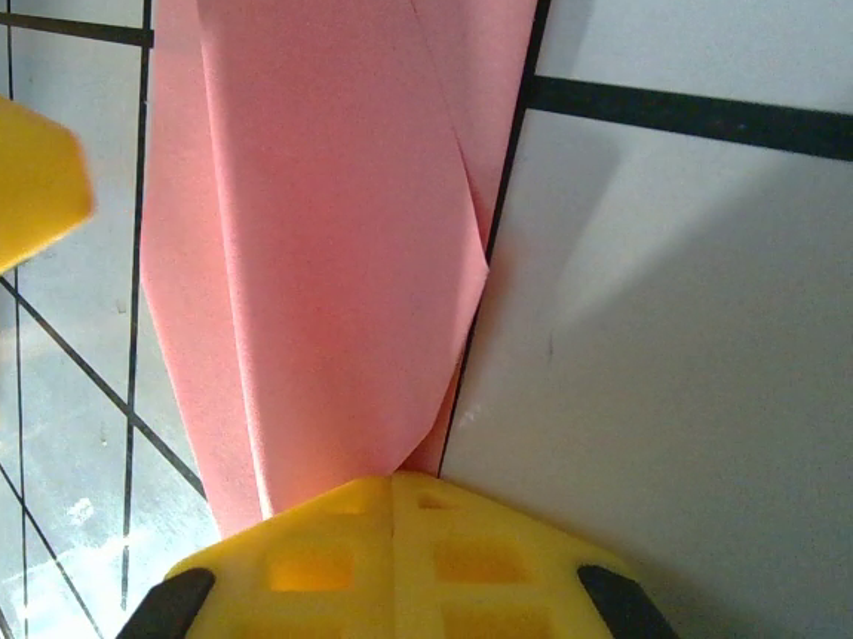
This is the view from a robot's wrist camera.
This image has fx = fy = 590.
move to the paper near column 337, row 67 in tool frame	8 mm to the left, then 63 mm up, then 23 mm forward
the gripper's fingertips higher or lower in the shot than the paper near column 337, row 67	lower
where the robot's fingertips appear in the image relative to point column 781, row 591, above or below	above
